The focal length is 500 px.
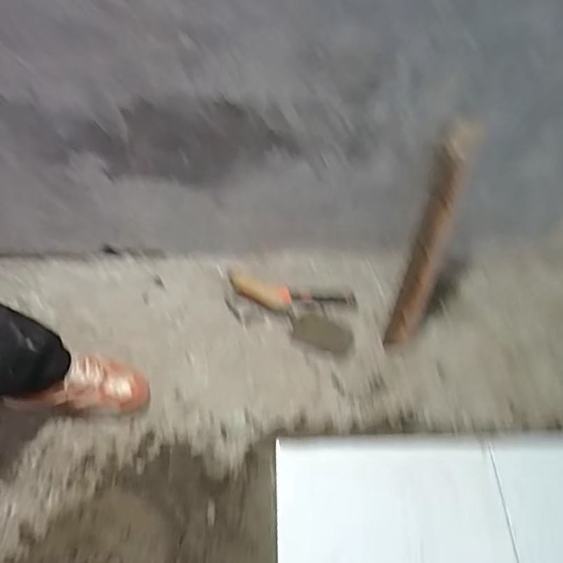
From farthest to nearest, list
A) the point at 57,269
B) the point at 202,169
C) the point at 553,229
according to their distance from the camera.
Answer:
the point at 57,269
the point at 553,229
the point at 202,169

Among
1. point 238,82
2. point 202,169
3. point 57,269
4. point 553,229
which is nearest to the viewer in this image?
point 238,82

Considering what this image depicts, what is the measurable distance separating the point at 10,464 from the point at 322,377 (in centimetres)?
60.6

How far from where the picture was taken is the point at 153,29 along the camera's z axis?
70.8cm

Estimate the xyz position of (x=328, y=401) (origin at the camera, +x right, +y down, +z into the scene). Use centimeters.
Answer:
(9.4, 24.0, 99.4)

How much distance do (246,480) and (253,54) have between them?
0.721 meters

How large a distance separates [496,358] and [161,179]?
32.59 inches

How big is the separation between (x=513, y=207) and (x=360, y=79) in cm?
44.9

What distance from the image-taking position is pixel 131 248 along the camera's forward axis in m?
1.137

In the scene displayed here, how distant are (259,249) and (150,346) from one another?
1.040ft

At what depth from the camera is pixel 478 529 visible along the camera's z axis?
31.94 inches

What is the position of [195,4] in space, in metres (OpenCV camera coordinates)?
(-0.118, -0.379, 0.680)

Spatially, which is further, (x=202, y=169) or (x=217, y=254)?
(x=217, y=254)

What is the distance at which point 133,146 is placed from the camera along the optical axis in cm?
87.7

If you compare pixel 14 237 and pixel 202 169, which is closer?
pixel 202 169

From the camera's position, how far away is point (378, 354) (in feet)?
3.441

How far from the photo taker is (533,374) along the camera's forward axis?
1111 millimetres

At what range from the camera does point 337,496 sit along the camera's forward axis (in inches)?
33.83

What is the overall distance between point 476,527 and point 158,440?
57.6 cm

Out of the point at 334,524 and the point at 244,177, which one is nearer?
the point at 334,524

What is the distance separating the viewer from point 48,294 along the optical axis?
1.122 meters

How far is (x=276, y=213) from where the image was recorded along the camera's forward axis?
103.1 centimetres

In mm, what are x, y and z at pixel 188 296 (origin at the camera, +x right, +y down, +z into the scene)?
(-207, 33, 1102)
